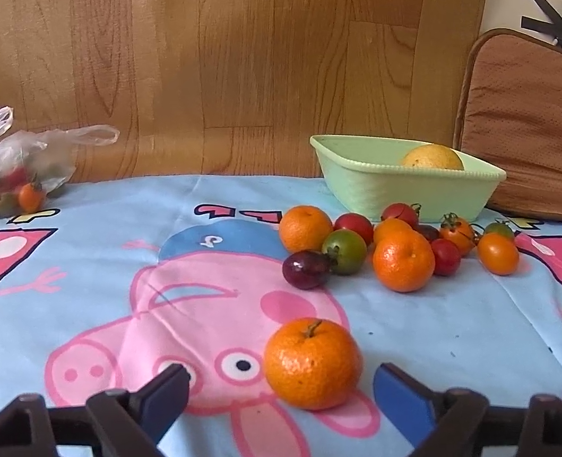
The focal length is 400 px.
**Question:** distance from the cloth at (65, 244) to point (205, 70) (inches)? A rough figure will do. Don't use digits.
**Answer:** Eleven inches

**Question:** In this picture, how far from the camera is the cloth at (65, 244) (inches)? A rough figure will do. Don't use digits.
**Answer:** Twelve inches

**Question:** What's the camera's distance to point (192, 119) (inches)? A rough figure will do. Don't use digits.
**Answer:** Twenty inches

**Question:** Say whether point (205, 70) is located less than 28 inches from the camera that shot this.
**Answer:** Yes

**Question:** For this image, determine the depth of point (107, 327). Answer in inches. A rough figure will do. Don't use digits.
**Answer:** Eight inches

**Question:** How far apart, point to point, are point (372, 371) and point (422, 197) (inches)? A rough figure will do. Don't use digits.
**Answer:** Eight inches

